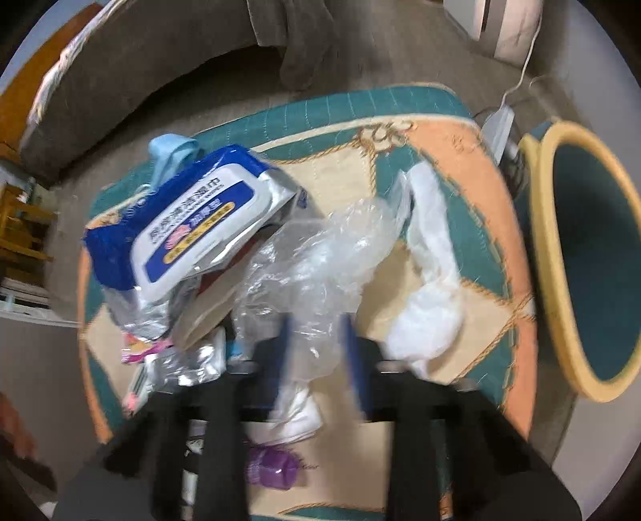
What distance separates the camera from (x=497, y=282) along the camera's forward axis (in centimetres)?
13.1

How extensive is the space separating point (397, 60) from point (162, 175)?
68.1 centimetres

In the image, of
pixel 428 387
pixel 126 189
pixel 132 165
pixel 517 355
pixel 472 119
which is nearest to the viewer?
pixel 428 387

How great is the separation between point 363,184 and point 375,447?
0.185 m

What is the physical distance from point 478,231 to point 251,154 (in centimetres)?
16.7

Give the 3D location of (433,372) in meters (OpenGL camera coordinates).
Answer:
(0.073, -0.069, -0.132)

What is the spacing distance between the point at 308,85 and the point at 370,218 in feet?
1.896

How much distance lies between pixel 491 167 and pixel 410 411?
0.187 m

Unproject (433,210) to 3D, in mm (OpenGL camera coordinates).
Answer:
(72, 32, -138)

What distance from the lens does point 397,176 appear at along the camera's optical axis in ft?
0.501

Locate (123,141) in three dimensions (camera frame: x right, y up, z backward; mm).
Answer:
(-794, 497, -683)

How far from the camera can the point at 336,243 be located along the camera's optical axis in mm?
129

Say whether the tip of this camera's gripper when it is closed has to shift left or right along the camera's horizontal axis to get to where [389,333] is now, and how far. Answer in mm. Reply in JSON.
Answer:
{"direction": "right", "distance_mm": 39}

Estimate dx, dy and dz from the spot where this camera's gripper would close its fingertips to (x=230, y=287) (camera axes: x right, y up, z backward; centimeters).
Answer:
(-5.1, 2.2, -0.7)

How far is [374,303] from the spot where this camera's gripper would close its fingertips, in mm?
44

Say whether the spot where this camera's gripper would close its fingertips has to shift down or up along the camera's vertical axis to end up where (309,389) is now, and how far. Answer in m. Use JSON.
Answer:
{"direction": "down", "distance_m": 0.049}

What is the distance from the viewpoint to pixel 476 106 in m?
0.414

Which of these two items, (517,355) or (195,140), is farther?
(195,140)

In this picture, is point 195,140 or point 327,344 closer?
point 327,344

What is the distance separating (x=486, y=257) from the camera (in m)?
0.136

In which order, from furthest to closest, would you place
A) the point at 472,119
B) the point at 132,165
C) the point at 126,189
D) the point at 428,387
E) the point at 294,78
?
the point at 132,165 > the point at 294,78 > the point at 126,189 > the point at 472,119 > the point at 428,387

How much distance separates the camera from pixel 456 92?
0.432m

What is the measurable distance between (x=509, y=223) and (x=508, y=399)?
125mm

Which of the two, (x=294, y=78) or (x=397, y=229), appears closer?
(x=397, y=229)

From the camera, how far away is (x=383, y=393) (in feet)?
0.230

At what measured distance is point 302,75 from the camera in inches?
19.43

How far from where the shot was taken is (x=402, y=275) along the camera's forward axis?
0.152m
